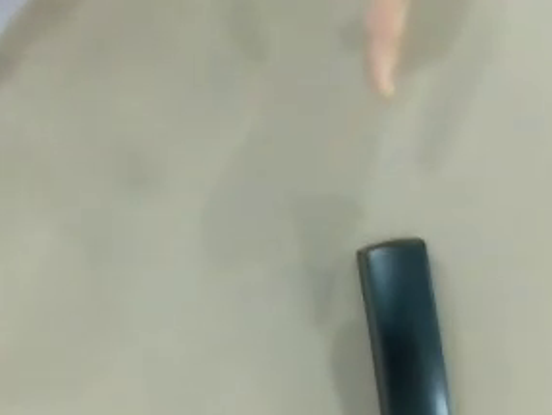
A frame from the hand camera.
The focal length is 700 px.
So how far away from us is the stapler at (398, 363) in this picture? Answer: 0.297m.
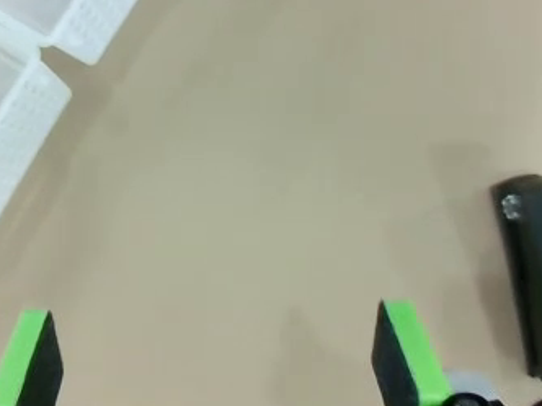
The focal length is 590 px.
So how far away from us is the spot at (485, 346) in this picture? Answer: 0.334m.
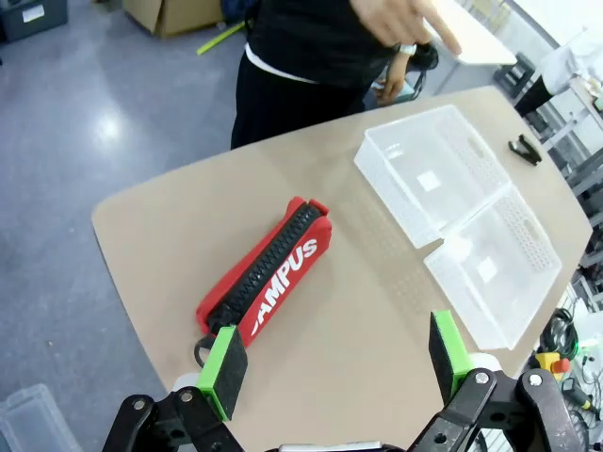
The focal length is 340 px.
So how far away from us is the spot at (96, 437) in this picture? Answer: 0.921m.
